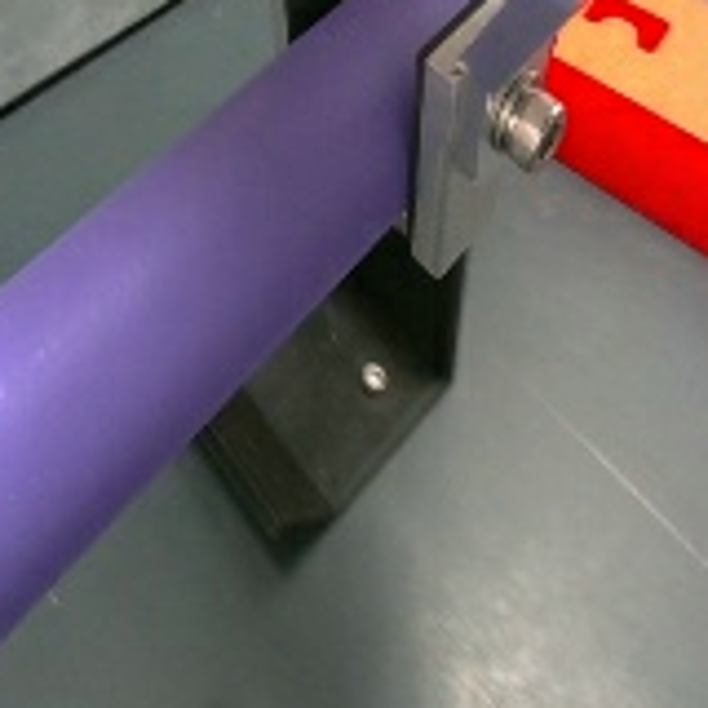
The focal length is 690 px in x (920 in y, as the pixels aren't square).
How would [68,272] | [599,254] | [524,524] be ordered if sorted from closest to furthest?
[68,272], [524,524], [599,254]

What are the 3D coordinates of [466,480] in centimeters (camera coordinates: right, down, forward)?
(5.0, 4.1, 30.8)

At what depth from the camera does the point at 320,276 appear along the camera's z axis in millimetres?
136

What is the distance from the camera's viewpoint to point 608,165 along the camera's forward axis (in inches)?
14.50

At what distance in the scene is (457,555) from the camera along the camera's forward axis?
0.962 ft

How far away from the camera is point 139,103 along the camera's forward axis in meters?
0.42

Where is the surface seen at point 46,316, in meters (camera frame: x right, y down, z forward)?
(-0.051, -0.005, 0.113)

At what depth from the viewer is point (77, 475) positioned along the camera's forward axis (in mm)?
113

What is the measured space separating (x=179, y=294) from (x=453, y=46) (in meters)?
0.06

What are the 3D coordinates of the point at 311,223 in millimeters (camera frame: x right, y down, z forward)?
(-8, -19, 129)

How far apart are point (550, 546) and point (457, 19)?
204mm

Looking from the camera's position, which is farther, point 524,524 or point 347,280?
point 347,280

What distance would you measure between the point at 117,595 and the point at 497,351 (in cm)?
19.0

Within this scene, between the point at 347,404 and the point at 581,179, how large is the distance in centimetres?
17.2

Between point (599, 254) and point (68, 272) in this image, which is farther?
point (599, 254)

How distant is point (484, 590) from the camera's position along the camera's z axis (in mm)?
287

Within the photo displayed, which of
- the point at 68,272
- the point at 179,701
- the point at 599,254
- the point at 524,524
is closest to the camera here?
the point at 68,272

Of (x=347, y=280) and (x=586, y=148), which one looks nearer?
(x=347, y=280)

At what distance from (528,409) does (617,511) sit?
5.0 centimetres

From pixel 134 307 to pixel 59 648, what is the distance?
0.683 ft

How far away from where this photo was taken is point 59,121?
418mm

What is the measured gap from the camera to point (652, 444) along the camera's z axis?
1.024ft

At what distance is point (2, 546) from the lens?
0.11 meters
